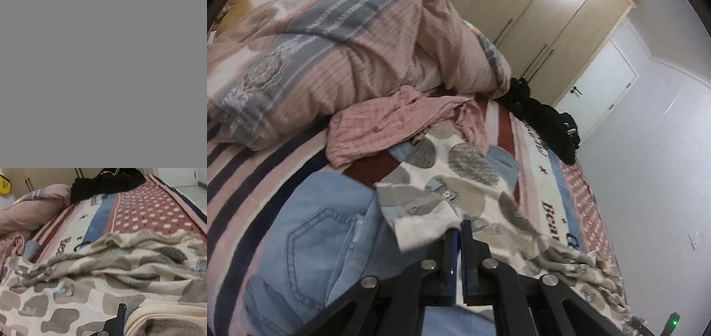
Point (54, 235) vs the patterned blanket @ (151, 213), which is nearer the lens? the patterned blanket @ (151, 213)
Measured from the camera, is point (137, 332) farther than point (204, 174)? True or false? false
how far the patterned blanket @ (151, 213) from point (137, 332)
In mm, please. approximately 443mm
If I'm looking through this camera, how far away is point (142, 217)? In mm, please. approximately 448mm
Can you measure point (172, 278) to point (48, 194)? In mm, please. approximately 1023mm
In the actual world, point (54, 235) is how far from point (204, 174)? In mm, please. approximately 2562mm
